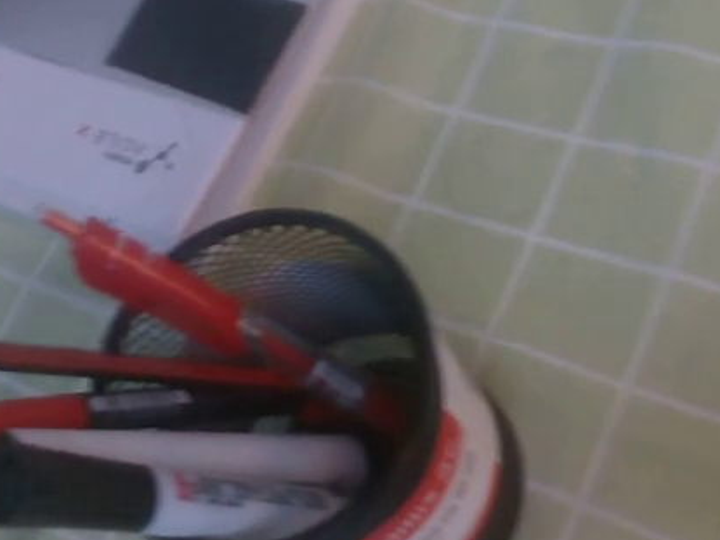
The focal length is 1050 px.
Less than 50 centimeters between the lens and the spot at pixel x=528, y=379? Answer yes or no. yes
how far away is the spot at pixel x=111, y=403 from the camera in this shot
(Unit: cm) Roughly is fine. about 25 centimeters
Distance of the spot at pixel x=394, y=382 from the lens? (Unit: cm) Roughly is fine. about 30 centimeters
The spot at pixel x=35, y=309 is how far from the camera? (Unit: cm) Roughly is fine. about 42 centimeters
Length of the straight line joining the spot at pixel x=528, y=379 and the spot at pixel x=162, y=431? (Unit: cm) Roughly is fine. about 13 centimeters
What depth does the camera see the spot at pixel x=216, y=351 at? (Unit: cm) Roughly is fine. about 27 centimeters
